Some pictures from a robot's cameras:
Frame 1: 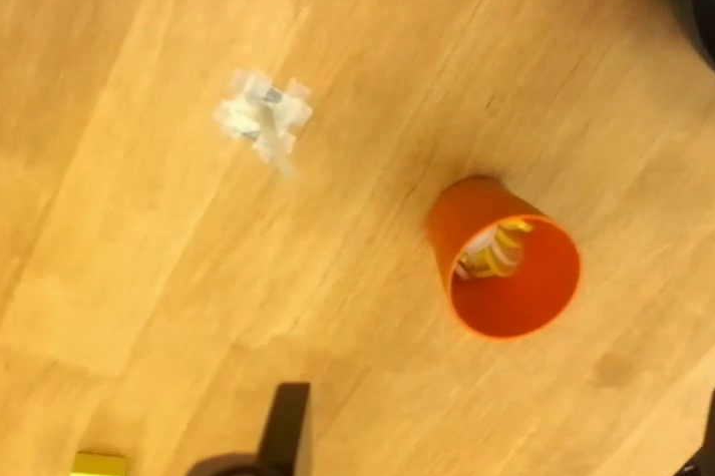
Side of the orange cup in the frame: right.
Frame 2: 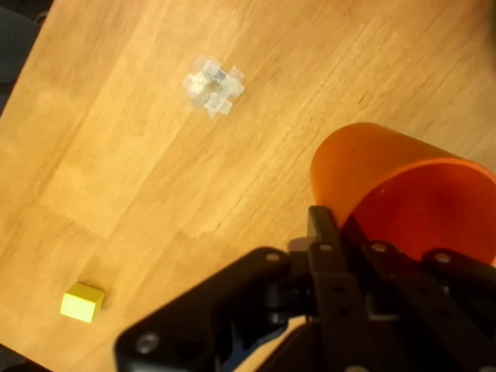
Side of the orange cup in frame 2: right.
